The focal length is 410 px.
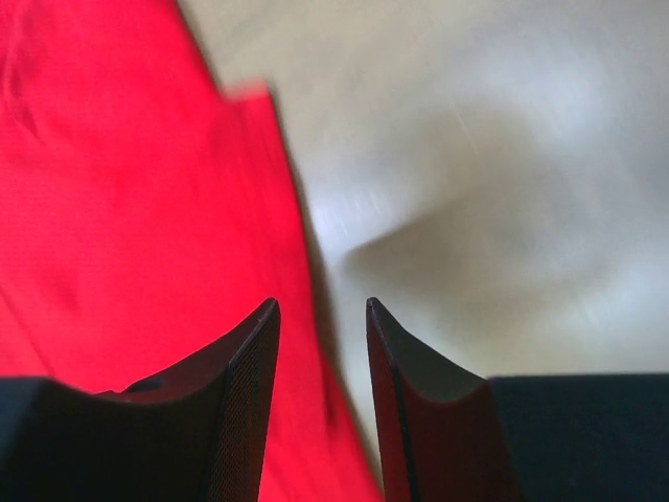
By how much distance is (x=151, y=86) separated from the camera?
0.184 m

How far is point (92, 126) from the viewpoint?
19.8 cm

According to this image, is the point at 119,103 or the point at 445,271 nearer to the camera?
the point at 445,271

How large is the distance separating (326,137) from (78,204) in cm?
14.0

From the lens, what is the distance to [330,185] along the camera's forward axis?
17.2 centimetres

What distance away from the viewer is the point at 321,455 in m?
0.199

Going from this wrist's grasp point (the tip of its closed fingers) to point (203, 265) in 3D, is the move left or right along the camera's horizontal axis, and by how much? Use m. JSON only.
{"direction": "left", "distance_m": 0.058}

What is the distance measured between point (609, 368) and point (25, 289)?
0.300 metres

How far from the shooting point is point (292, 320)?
190mm

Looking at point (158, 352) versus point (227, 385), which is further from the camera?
point (158, 352)

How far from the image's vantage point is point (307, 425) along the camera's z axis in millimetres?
197

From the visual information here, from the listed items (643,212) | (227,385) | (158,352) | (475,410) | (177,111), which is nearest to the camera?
(475,410)

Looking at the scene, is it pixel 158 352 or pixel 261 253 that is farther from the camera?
pixel 158 352

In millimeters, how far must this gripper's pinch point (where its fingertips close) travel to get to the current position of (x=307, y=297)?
37

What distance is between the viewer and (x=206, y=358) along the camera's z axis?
9.2cm

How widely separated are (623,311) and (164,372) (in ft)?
0.502

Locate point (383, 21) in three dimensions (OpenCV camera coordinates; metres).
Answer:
(0.017, -0.086, 0.151)

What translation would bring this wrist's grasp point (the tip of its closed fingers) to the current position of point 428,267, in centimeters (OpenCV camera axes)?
(4.3, -1.4, 1.8)

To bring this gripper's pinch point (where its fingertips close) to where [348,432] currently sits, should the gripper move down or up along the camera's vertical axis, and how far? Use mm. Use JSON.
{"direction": "down", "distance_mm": 66}

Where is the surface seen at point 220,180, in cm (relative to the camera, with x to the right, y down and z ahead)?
(-5.3, -3.3, 18.6)

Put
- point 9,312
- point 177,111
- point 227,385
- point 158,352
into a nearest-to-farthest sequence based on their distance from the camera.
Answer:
point 227,385
point 177,111
point 158,352
point 9,312

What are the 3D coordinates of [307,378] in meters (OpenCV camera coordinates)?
(-0.014, 0.059, 0.193)

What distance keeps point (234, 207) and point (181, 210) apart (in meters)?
0.029

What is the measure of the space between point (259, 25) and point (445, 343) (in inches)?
5.98

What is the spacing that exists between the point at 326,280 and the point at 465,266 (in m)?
0.060

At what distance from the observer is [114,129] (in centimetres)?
19.5

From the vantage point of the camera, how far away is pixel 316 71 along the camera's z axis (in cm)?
16.3
